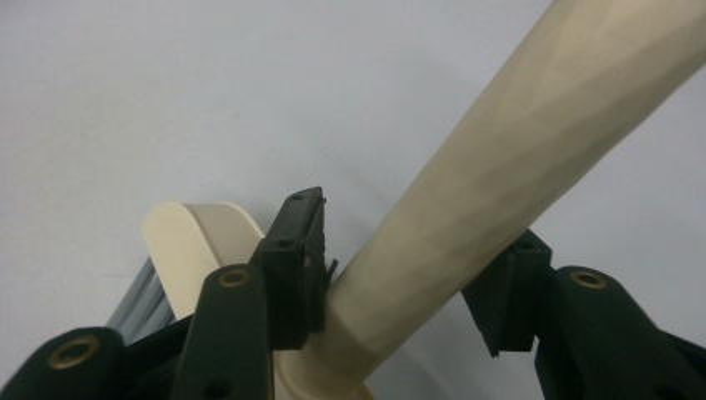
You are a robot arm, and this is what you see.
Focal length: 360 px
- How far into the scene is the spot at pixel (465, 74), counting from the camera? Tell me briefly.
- In this image, the depth of the spot at pixel (465, 74) is roughly 22.5 cm.
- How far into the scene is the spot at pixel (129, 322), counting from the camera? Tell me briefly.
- In this image, the depth of the spot at pixel (129, 322) is roughly 15.2 cm.
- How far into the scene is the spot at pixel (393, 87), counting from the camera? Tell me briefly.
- In this image, the depth of the spot at pixel (393, 87) is roughly 21.8 cm.
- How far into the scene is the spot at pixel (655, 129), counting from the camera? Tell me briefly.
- In this image, the depth of the spot at pixel (655, 129) is roughly 21.0 cm.
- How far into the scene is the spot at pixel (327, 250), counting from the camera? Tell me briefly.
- In this image, the depth of the spot at pixel (327, 250) is roughly 17.0 cm.
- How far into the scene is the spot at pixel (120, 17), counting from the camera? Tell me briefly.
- In this image, the depth of the spot at pixel (120, 17) is roughly 23.8 cm.
